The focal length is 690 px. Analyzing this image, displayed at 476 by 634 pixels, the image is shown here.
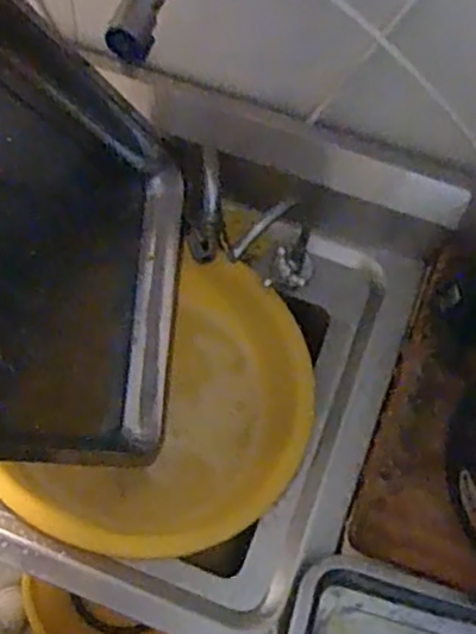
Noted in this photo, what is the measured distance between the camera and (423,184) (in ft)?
2.369

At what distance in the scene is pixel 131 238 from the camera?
0.743 m

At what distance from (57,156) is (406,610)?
530mm

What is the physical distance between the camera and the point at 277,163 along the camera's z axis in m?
0.741

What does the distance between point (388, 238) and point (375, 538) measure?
0.308 metres

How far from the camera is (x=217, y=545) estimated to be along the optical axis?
2.170 feet

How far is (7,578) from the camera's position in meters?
1.329

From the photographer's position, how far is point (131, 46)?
515mm

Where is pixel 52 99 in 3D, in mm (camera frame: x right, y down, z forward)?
(-166, -189, 619)

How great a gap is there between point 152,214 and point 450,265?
0.316 meters

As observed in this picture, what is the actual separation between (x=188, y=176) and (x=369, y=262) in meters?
0.214

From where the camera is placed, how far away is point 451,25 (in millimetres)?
590

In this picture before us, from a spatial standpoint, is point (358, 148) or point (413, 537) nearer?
point (413, 537)

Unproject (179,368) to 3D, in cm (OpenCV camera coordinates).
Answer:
(-7.0, 6.2, 79.7)

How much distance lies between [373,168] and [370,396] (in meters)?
0.230

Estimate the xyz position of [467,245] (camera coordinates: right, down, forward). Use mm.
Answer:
(225, -66, 734)

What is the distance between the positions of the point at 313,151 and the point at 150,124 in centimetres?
16.8

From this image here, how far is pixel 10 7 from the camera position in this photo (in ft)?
1.764

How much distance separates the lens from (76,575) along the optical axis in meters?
0.631

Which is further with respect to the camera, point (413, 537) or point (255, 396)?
point (255, 396)

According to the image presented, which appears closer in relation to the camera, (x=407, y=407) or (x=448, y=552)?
(x=448, y=552)
